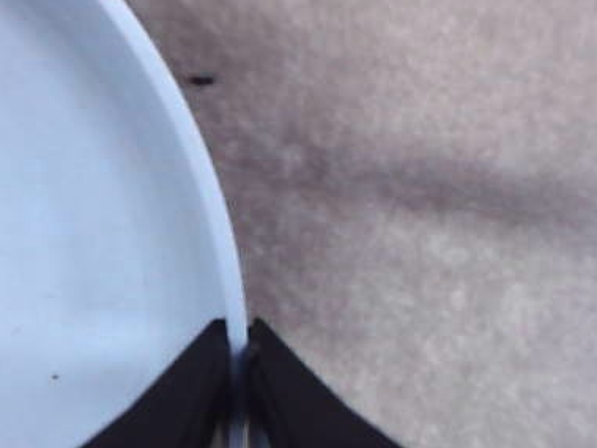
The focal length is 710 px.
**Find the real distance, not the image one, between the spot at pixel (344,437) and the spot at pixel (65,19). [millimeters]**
Approximately 93 mm.

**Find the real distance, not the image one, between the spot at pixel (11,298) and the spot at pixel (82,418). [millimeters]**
Approximately 31 mm.

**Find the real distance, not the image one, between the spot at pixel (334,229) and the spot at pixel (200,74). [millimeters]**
Approximately 44 mm.

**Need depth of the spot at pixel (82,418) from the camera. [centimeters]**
Approximately 15.5 cm.

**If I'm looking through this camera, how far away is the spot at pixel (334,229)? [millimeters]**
Approximately 156 mm.

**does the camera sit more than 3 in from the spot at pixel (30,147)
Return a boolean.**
True

